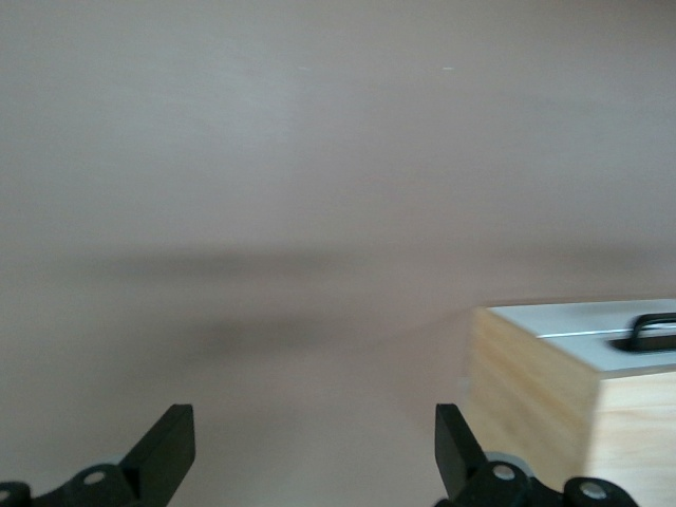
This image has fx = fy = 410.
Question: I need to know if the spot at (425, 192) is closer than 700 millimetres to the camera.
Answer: yep

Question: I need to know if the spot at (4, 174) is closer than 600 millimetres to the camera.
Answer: yep

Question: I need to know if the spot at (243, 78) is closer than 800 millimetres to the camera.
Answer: yep

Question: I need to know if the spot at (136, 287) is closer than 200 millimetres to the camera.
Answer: nope

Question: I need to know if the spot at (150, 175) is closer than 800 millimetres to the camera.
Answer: yep

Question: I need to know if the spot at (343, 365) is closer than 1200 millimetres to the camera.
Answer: yep

